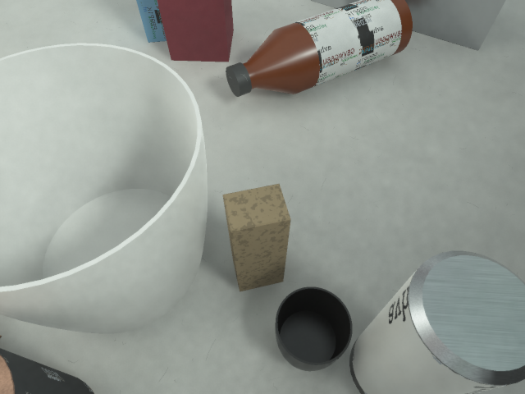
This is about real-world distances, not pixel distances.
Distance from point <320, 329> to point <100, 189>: 21.5 centimetres
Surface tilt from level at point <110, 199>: 0°
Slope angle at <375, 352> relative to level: 90°
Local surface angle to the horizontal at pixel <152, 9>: 90°
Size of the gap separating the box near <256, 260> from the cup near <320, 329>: 2.2 centimetres
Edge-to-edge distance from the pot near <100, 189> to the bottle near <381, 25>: 10.8 centimetres
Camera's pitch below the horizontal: 56°
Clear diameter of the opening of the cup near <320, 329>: 4.5 centimetres
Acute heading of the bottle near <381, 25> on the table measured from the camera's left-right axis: 30°
